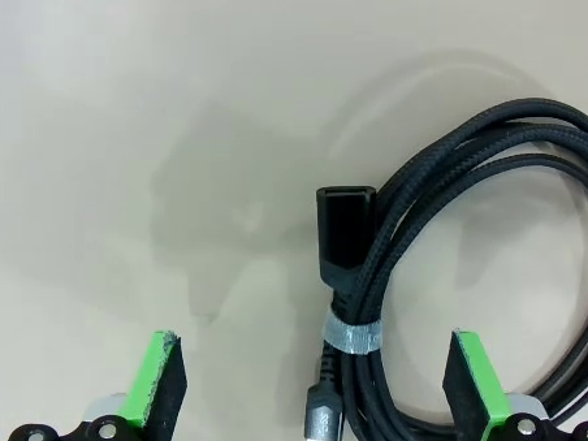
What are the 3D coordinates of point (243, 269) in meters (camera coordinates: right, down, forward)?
(-0.017, 0.017, 0.160)

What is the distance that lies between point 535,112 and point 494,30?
1.26 inches

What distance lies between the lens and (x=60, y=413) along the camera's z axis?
170 mm

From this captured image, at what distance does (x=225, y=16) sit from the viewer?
0.140m

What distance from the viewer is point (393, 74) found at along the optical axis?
148 mm

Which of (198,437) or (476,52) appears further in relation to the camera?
(198,437)

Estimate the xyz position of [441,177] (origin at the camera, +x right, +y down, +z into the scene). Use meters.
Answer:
(0.047, -0.014, 0.145)

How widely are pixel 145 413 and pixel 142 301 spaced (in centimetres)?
6.7

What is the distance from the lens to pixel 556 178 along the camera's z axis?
0.160 metres

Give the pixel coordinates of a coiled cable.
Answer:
(360, 280)

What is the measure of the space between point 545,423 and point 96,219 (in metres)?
0.148

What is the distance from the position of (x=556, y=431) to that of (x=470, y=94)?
4.35 inches

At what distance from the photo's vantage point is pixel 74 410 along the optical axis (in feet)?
0.558

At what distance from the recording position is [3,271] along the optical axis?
0.154m

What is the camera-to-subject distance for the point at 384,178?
15.6 cm

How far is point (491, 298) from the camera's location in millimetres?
170

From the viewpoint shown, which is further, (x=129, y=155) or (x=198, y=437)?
(x=198, y=437)

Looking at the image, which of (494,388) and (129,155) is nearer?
(494,388)
